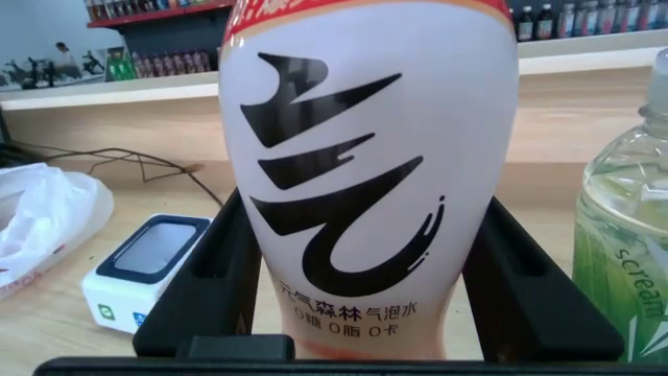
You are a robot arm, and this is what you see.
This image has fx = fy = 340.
- Does the photo show a green bottle?
- Yes.
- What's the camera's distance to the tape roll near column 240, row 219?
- This image doesn't seem to have a tape roll in it.
